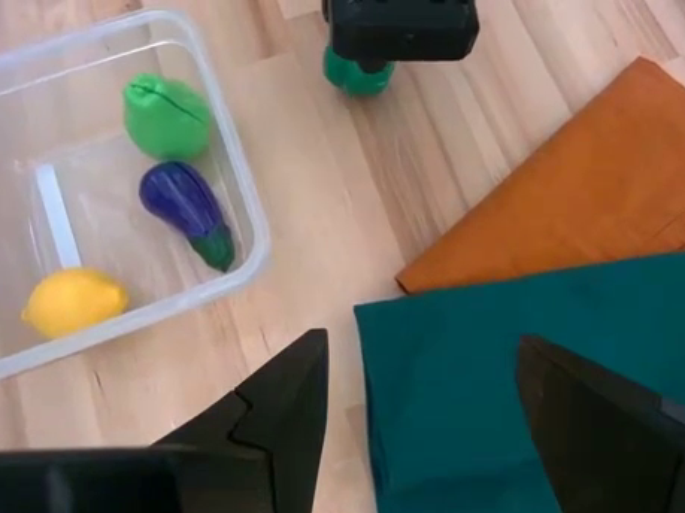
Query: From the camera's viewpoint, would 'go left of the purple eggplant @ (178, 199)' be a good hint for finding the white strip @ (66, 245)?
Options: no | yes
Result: yes
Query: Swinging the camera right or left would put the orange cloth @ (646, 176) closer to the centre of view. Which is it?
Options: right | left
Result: right
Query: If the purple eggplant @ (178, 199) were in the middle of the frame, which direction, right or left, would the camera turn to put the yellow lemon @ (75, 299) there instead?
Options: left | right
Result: left
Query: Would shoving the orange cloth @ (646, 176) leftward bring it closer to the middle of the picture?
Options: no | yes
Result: yes
